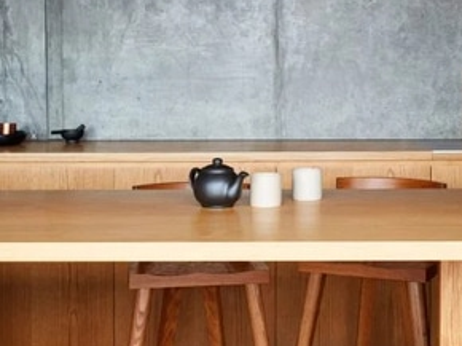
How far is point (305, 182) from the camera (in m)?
3.322
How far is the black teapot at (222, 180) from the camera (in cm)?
307.2
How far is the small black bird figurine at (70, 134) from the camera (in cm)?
523.0
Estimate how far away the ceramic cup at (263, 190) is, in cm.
315.2
